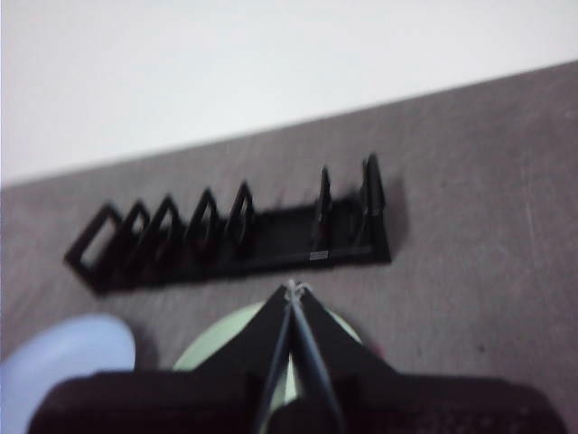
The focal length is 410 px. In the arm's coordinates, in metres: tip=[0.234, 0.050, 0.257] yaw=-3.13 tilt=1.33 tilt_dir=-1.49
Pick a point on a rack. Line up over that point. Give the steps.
Rack: at (236, 235)
Where the gripper would land: below the image
Error right in the image: about -0.136 m
Error up in the image: about 0.331 m
Image right, in the arm's axes = (cos(yaw), sin(yaw)) = (cos(-3.13), sin(-3.13)) = (-1.000, -0.012)
Image up, in the arm's axes = (-sin(yaw), cos(yaw)) = (0.012, -1.000)
Move = error right * image right + error up * image up = -0.136 * (-1.000, -0.012) + 0.331 * (0.012, -1.000) = (0.140, -0.329) m
Goal = tip + move = (0.234, 0.050) + (0.140, -0.329) = (0.374, -0.279) m
Length of the move = sqrt(0.140^2 + (-0.329)^2) = 0.358 m
Already lined up (within 0.02 m)? 0.358 >= 0.02, so no
